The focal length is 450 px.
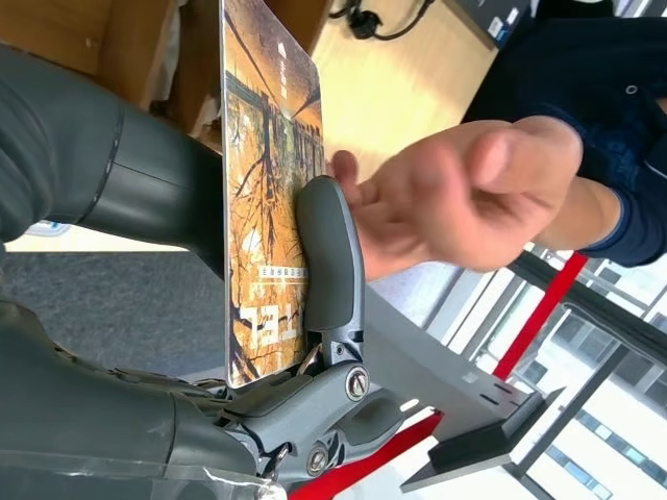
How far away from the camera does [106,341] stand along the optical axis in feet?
4.73

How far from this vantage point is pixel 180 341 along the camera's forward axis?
1.69 meters

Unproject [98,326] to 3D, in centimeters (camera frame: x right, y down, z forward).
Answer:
(-74.5, 24.3, 138.5)

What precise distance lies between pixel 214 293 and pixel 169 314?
176mm

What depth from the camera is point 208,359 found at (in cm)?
188.5

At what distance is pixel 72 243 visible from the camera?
302mm

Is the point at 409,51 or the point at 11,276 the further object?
the point at 11,276

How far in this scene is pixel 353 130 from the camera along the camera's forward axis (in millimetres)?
450

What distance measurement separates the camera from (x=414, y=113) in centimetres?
50.5

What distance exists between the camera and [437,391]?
1146 millimetres

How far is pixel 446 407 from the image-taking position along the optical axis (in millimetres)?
1127

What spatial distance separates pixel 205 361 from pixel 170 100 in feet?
5.98

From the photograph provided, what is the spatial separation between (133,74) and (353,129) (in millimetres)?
288

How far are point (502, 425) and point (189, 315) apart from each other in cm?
111.9

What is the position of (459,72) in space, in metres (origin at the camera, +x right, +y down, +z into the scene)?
(0.144, -0.205, 0.522)

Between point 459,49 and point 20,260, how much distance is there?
113.3 centimetres

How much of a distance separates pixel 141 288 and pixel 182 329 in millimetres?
310

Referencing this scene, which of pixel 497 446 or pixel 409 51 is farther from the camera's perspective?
pixel 497 446

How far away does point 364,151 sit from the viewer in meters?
0.48

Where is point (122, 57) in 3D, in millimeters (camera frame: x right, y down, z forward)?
(-91, -83, 190)
